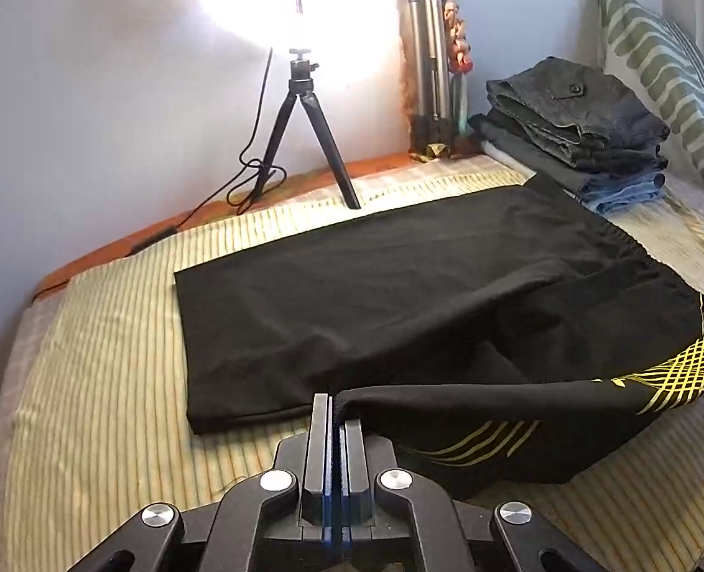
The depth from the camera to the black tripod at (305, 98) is 415 mm.
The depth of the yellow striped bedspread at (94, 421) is 227 mm.
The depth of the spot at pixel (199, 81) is 406 mm.
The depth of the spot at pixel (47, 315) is 339 mm.
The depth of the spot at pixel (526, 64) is 587 mm.
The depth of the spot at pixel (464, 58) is 473 mm.
